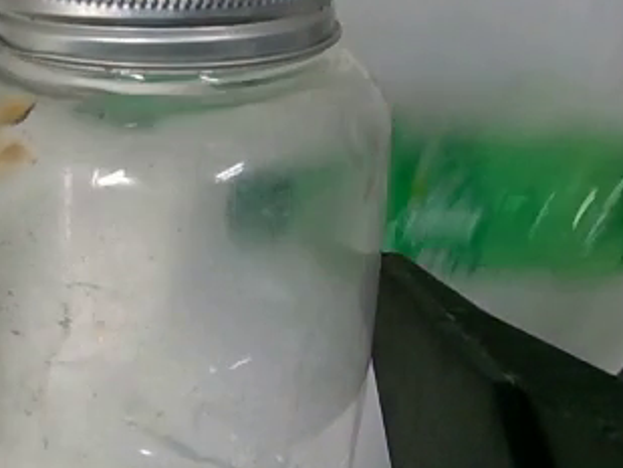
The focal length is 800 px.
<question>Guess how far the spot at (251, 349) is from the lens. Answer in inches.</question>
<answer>4.6 inches from the camera.</answer>
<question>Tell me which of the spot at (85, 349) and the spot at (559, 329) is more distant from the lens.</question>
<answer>The spot at (559, 329) is the farther one.</answer>
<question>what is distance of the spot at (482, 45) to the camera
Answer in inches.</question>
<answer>It's 13.8 inches away.</answer>
